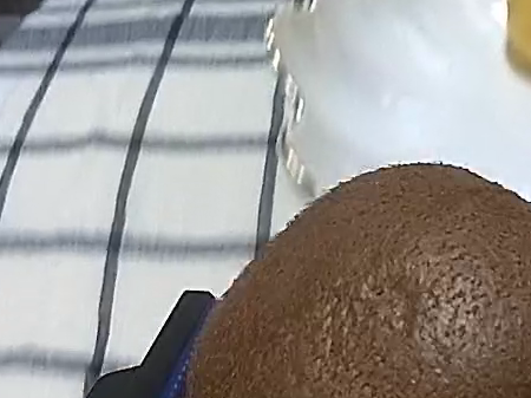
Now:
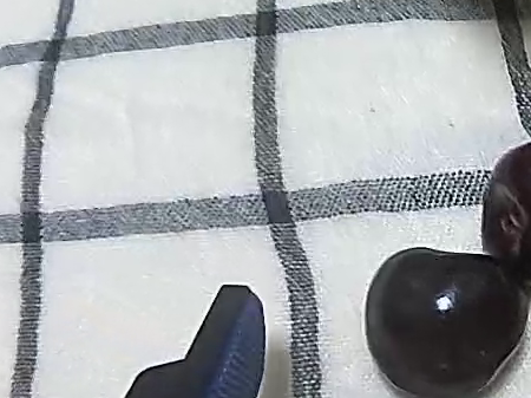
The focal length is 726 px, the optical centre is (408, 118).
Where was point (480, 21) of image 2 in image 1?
hidden
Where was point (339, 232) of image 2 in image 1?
out of view
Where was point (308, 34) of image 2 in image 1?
hidden
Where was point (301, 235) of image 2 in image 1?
out of view
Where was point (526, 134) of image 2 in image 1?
out of view
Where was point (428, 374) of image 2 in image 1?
out of view
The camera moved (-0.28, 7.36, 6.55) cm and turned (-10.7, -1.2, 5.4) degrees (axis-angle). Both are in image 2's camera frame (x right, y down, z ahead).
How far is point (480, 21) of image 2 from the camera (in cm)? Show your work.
Same point in image 1: hidden, so can't triangulate
Depth by eye ≈ 18.2 cm
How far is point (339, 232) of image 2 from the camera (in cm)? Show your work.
Same point in image 1: out of view, so can't triangulate
Depth by eye ≈ 15.2 cm
